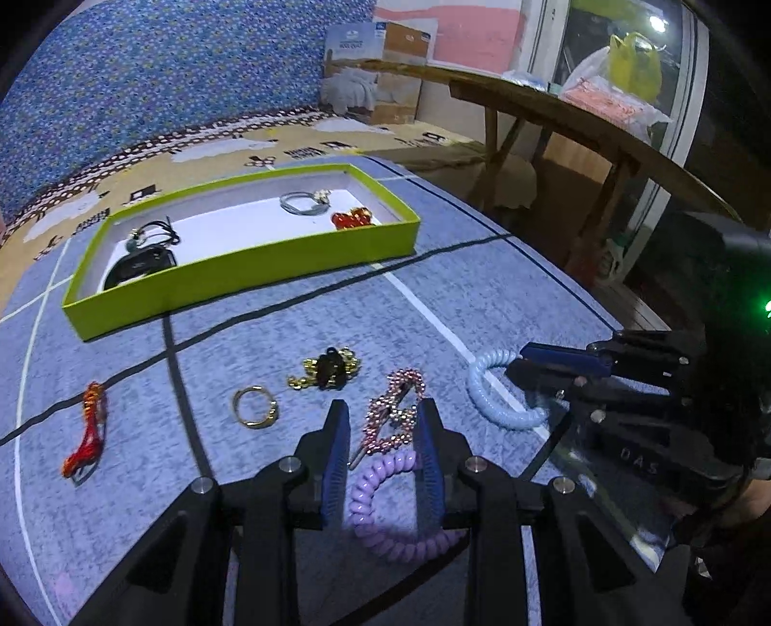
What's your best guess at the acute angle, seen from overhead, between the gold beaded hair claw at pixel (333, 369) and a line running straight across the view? 22°
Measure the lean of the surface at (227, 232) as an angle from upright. 89°
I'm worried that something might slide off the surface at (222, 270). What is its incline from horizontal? 89°
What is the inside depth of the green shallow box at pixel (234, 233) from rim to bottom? 2.9 centimetres
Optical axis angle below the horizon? 44°
